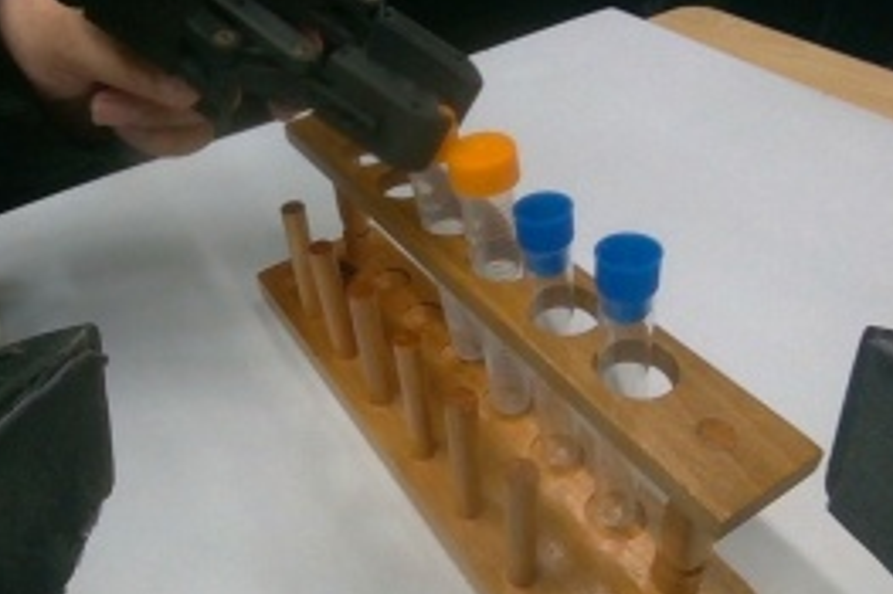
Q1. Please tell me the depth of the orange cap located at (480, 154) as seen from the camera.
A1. Roughly 0.214 m

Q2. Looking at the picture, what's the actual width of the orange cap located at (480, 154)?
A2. Roughly 0.020 m

